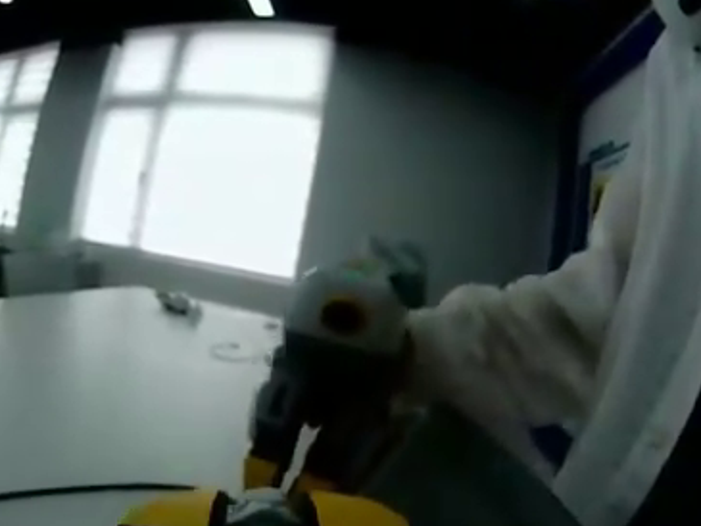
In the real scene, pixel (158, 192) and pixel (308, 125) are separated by four feet, point to point.
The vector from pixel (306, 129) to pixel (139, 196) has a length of four feet.
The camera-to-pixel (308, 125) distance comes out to eight feet.
